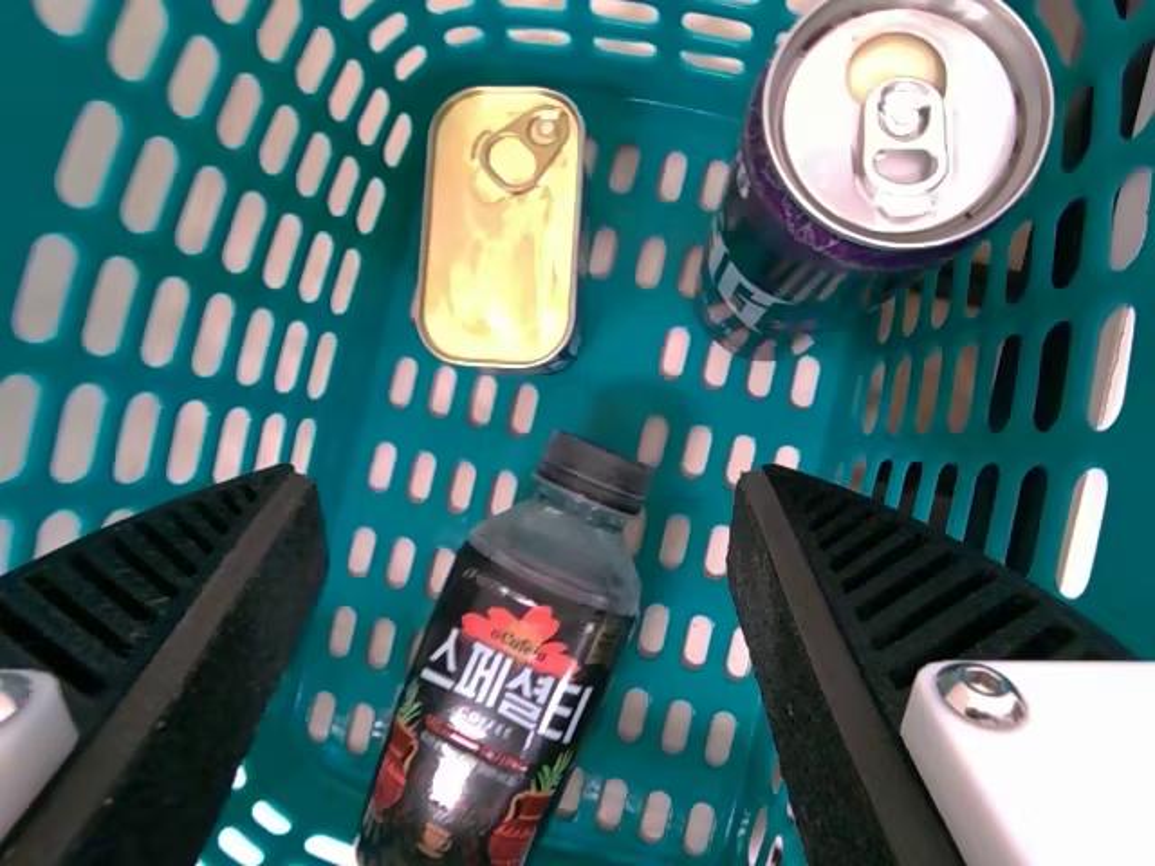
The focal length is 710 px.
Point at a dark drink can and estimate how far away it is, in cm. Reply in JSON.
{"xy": [850, 170], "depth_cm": 14.0}
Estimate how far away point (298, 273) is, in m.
0.246
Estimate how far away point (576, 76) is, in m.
0.288
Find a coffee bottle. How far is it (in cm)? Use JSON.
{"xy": [504, 675], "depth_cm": 22.1}
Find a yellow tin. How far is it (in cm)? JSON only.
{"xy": [508, 228], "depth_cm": 24.8}
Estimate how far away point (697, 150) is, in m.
0.293
